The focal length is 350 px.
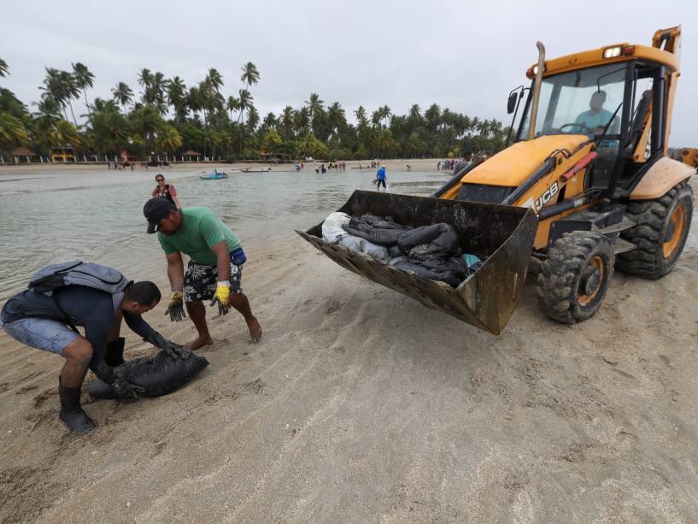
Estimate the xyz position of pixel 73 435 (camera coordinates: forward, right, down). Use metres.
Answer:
(2.39, -1.88, 1.18)

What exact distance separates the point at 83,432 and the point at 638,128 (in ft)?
20.5

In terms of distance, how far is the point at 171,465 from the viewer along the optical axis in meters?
2.09

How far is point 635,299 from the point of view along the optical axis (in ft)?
13.1

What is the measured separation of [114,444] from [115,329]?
0.97m

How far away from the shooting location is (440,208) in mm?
3828

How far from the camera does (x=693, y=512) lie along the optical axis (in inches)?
68.4

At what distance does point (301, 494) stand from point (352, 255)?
181 cm

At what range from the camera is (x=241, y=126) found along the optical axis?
67.7 meters

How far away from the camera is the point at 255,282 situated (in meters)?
5.21

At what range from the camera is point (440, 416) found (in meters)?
2.39

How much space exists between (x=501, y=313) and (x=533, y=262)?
1.18 meters

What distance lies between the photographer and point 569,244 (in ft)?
10.5

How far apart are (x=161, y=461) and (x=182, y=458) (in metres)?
0.12

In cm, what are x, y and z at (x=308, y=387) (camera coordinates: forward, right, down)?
(274, -32, 99)

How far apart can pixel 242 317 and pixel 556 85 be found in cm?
483

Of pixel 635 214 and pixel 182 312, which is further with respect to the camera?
pixel 635 214

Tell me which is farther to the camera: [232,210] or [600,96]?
[232,210]

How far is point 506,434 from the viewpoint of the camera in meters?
2.23

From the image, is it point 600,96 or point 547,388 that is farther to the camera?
point 600,96

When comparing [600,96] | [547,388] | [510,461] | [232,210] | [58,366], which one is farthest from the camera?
[232,210]

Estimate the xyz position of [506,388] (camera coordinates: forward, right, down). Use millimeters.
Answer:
(2652, 1201, 966)

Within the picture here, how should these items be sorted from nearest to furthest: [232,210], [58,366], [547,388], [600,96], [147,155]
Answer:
[547,388], [58,366], [600,96], [232,210], [147,155]
